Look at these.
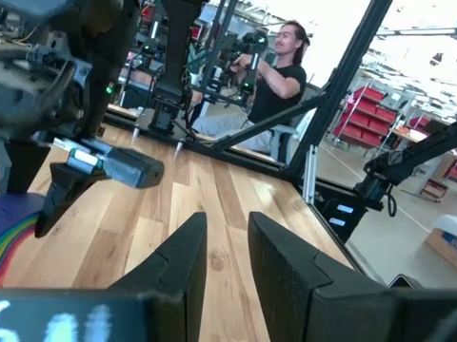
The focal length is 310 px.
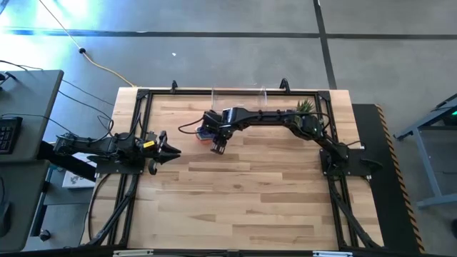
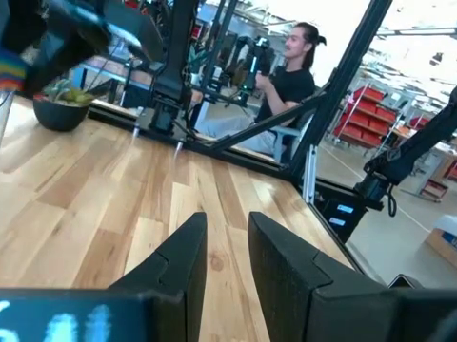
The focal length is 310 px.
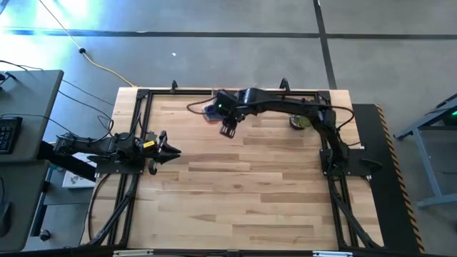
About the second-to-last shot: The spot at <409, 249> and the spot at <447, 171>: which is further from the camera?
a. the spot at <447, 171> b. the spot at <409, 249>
a
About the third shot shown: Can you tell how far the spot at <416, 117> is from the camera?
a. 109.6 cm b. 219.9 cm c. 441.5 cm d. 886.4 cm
c
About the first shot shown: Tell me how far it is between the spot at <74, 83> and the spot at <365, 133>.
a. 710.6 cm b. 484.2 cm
b
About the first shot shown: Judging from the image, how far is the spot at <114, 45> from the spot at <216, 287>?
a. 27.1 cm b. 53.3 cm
a
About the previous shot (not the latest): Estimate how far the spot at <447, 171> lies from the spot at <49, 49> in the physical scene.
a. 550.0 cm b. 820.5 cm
a
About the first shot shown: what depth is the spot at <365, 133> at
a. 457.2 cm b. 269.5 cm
a
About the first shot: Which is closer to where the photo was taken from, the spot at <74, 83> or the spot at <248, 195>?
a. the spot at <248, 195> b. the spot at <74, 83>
b
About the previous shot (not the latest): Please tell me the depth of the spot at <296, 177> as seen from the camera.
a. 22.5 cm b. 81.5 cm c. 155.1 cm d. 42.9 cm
b
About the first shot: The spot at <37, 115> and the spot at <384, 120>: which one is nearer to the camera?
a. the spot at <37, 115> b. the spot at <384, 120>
a
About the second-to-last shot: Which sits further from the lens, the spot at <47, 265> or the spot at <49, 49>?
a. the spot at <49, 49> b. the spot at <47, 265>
b
